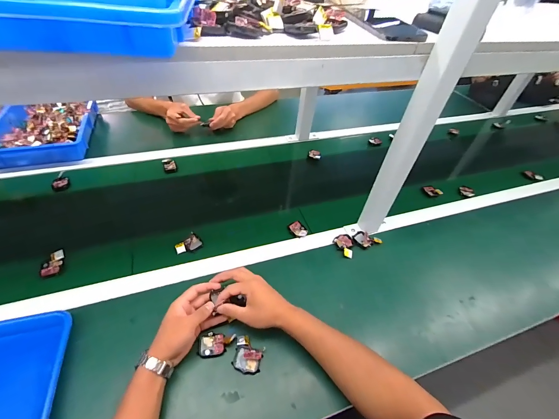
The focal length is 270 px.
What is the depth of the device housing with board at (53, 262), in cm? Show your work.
Opposite edges: (63, 250), (41, 277)
Physical size ≈ 7.2 cm
Size in pixels = sqrt((63 - 41)^2 + (277 - 250)^2) = 35 px
Depth = focal length * physical size / size in pixels = 270 * 7.2 / 35 = 55.5 cm
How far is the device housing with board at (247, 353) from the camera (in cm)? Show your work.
Opposite edges: (247, 335), (247, 374)
Physical size ≈ 6.7 cm
Size in pixels = 374 - 335 = 39 px
Depth = focal length * physical size / size in pixels = 270 * 6.7 / 39 = 46.4 cm
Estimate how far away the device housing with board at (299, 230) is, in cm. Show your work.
Opposite edges: (291, 223), (304, 237)
Physical size ≈ 4.7 cm
Size in pixels = sqrt((304 - 291)^2 + (237 - 223)^2) = 19 px
Depth = focal length * physical size / size in pixels = 270 * 4.7 / 19 = 66.8 cm
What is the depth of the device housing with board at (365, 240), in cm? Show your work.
Opposite edges: (356, 232), (381, 243)
Physical size ≈ 6.8 cm
Size in pixels = sqrt((381 - 356)^2 + (243 - 232)^2) = 27 px
Depth = focal length * physical size / size in pixels = 270 * 6.8 / 27 = 68.0 cm
